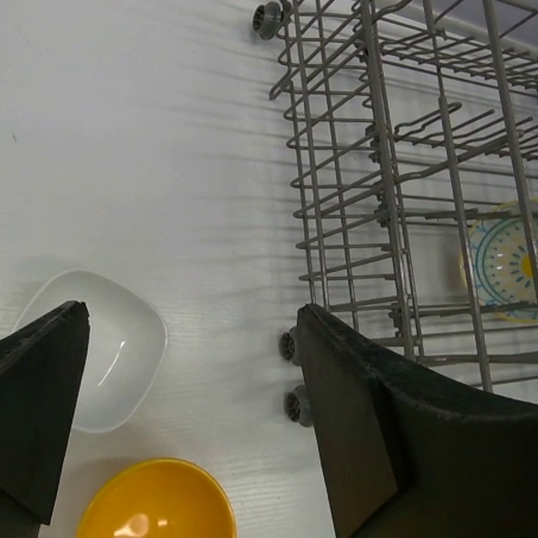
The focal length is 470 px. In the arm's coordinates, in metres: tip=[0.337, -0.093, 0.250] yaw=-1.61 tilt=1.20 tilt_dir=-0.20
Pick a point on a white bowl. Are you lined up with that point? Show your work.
White bowl: pixel (128, 330)
Where the gripper would land if lowered vertically: (89, 358)
Error right in the picture ~ 0.027 m
Error up in the picture ~ 0.021 m
Picture right, in the arm's axes = (cos(yaw), sin(yaw)) = (cos(-1.61), sin(-1.61)) = (-0.039, -0.999)
Picture up, in the arm's axes = (-sin(yaw), cos(yaw)) = (0.999, -0.039)
Move = error right * picture right + error up * picture up = 0.027 * (-0.039, -0.999) + 0.021 * (0.999, -0.039) = (0.020, -0.028) m
Target = tip + move = (0.337, -0.093) + (0.020, -0.028) = (0.357, -0.121) m
Length of the move = sqrt(0.020**2 + (-0.028)**2) = 0.034 m
Lined up (within 0.02 m)? 0.034 >= 0.02, so no
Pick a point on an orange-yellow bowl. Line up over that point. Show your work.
Orange-yellow bowl: pixel (159, 497)
Where the gripper would land if lowered vertically: (89, 358)
Error right in the picture ~ 0.054 m
Error up in the picture ~ -0.100 m
Picture right, in the arm's axes = (cos(yaw), sin(yaw)) = (cos(-1.61), sin(-1.61)) = (-0.039, -0.999)
Picture up, in the arm's axes = (-sin(yaw), cos(yaw)) = (0.999, -0.039)
Move = error right * picture right + error up * picture up = 0.054 * (-0.039, -0.999) + (-0.100) * (0.999, -0.039) = (-0.102, -0.050) m
Target = tip + move = (0.337, -0.093) + (-0.102, -0.050) = (0.235, -0.143) m
Length of the move = sqrt((-0.102)**2 + (-0.050)**2) = 0.114 m
Lined up before moving (within 0.02 m)? 0.114 >= 0.02, so no
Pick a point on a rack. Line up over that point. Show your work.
Rack: pixel (390, 164)
Where the gripper would land if lowered vertically: (89, 358)
Error right in the picture ~ 0.166 m
Error up in the picture ~ 0.120 m
Picture right, in the arm's axes = (cos(yaw), sin(yaw)) = (cos(-1.61), sin(-1.61)) = (-0.039, -0.999)
Picture up, in the arm's axes = (-sin(yaw), cos(yaw)) = (0.999, -0.039)
Move = error right * picture right + error up * picture up = 0.166 * (-0.039, -0.999) + 0.120 * (0.999, -0.039) = (0.113, -0.171) m
Target = tip + move = (0.337, -0.093) + (0.113, -0.171) = (0.450, -0.264) m
Length of the move = sqrt(0.113**2 + (-0.171)**2) = 0.205 m
Lined up before moving (within 0.02 m)? 0.205 >= 0.02, so no
